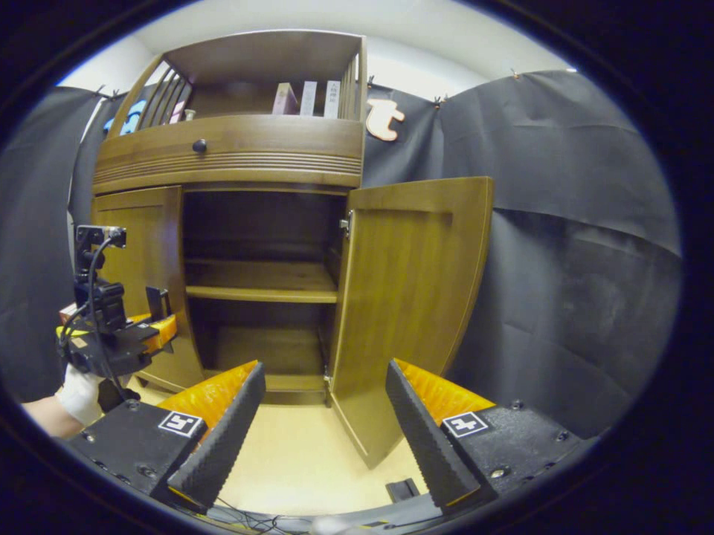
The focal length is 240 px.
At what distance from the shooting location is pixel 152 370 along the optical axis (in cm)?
35.1

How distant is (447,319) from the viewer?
19.1 cm

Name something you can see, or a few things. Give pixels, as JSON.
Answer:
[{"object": "white glove", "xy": [77, 394]}, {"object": "floor", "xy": [302, 461]}]

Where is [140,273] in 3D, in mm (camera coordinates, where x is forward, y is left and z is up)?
(304, 401, -8)

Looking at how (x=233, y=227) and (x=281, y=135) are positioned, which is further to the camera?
(x=233, y=227)

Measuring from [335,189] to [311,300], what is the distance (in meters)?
0.235

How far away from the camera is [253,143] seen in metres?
0.322

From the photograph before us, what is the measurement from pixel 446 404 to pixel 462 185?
173 millimetres

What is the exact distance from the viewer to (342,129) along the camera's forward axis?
0.353m

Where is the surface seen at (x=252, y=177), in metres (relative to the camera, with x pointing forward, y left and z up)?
(0.336, 0.166, 0.170)

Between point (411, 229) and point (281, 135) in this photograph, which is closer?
point (411, 229)

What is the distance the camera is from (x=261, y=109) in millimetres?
609

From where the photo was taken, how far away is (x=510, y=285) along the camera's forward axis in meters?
0.690

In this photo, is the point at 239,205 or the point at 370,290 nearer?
the point at 370,290

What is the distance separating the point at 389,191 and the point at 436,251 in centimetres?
11.4

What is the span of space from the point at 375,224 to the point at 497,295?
0.668 metres

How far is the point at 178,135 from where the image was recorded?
0.272 meters

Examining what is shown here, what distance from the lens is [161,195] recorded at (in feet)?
0.929
